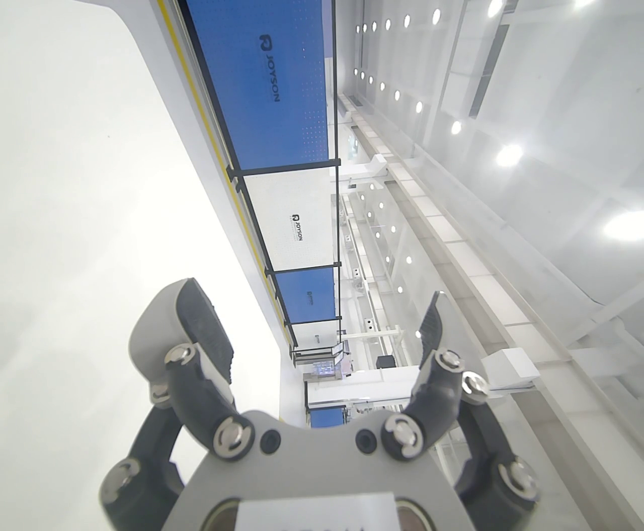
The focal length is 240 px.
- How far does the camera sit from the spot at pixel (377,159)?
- 215.5 in
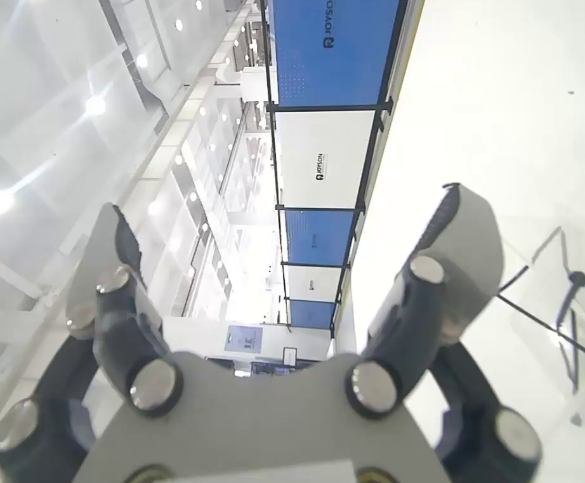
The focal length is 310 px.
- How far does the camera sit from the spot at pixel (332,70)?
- 86.4 in
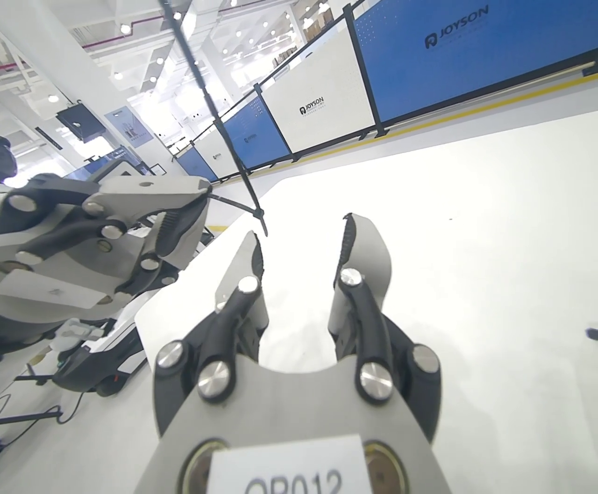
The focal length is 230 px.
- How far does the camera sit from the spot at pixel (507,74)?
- 63.0 in
